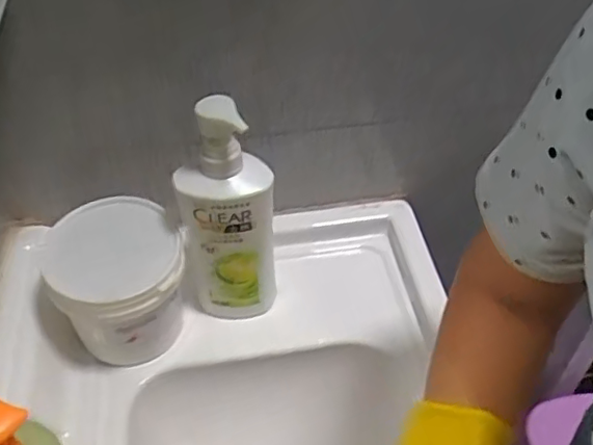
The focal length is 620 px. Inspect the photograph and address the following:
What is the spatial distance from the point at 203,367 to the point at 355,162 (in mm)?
276

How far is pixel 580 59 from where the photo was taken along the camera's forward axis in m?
0.29

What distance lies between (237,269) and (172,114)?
0.625 ft

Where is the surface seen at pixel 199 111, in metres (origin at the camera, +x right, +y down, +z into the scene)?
(-0.076, -0.088, 0.491)

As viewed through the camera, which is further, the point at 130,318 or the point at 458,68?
the point at 458,68

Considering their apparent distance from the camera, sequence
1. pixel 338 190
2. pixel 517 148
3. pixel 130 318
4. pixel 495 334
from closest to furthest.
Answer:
pixel 517 148, pixel 495 334, pixel 130 318, pixel 338 190

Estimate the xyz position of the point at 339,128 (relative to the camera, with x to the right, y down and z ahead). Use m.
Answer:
(0.045, -0.099, 0.658)

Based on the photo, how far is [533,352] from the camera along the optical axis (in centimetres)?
43.4

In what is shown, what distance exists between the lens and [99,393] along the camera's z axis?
596mm

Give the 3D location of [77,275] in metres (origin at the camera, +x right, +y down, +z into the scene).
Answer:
(-0.193, 0.046, 0.546)

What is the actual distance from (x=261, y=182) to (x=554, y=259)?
0.26 meters

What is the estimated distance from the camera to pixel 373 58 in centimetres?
61.2

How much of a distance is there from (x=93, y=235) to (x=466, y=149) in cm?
41.0

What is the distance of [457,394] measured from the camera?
17.19 inches

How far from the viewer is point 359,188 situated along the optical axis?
722mm

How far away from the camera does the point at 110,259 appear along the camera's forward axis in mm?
562

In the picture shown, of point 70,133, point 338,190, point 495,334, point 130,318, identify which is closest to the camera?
point 495,334

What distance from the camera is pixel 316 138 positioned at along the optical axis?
25.99 inches

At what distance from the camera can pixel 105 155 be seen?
2.196 ft

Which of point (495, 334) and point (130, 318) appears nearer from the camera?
point (495, 334)

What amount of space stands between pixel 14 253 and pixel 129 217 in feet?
0.48

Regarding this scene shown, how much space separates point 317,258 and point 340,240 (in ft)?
0.12

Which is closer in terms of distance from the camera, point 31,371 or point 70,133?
point 31,371
